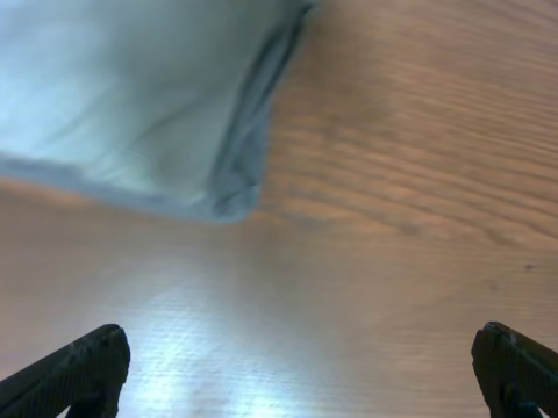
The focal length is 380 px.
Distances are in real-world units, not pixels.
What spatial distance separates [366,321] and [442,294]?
2.69 inches

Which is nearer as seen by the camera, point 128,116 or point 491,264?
point 128,116

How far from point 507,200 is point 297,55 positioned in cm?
21.2

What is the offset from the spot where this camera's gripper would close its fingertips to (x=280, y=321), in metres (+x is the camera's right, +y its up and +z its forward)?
(-0.004, -0.049, 0.185)

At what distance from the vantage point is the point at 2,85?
0.657ft

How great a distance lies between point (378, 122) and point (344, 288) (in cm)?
13.1

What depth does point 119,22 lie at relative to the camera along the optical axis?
0.206m

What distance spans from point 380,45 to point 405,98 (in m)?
0.044

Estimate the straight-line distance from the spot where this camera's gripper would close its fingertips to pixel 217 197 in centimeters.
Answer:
15.2

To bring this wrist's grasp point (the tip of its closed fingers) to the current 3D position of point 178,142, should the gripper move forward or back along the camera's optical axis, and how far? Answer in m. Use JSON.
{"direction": "forward", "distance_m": 0.115}

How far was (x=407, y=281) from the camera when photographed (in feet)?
0.970

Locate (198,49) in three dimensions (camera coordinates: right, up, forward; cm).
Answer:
(-4.3, 8.7, 20.7)

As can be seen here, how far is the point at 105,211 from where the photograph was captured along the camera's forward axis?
0.259m

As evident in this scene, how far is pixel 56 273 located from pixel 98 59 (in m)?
0.141

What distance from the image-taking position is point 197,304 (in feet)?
0.886

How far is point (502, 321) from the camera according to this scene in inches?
12.24

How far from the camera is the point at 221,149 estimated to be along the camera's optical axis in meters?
0.217

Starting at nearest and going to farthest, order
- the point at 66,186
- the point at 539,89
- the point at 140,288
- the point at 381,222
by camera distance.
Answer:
the point at 66,186 < the point at 140,288 < the point at 381,222 < the point at 539,89

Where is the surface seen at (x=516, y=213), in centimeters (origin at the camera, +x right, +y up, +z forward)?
(20.4, -0.4, 31.0)

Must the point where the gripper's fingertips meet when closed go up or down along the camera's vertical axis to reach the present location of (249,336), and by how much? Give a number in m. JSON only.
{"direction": "down", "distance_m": 0.059}

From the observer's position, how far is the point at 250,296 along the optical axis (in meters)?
0.276

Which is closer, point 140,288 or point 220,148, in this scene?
point 220,148

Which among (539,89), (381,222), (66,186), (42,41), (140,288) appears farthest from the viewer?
(539,89)

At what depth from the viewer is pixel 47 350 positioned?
0.255 m

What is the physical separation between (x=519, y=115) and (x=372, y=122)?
135 mm

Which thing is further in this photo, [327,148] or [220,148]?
[327,148]

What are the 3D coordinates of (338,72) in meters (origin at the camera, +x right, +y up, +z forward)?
(0.045, 0.103, 0.282)
